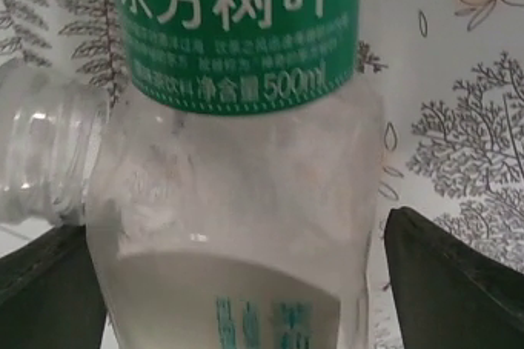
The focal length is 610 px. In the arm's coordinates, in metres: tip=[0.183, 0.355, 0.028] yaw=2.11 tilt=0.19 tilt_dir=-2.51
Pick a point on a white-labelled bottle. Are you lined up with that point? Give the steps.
White-labelled bottle: pixel (225, 280)
Spot straight below the gripper: (251, 216)
Error right in the image ≈ -0.002 m
Error up in the image ≈ 0.028 m (measured in the arm's xy plane; from this camera angle, the point appears below the landing spot)
Image right, in the arm's axes = (cos(yaw), sin(yaw)) = (cos(2.11), sin(2.11)) = (-0.513, 0.858)
Image up, in the arm's axes = (-sin(yaw), cos(yaw)) = (-0.858, -0.513)
Move = error right * image right + error up * image up = -0.002 * (-0.513, 0.858) + 0.028 * (-0.858, -0.513) = (-0.023, -0.016) m
Goal = tip + move = (0.183, 0.355) + (-0.023, -0.016) = (0.160, 0.339) m
Length of the move = sqrt((-0.023)^2 + (-0.016)^2) = 0.028 m
Lined up (within 0.02 m)? 0.028 >= 0.02, so no
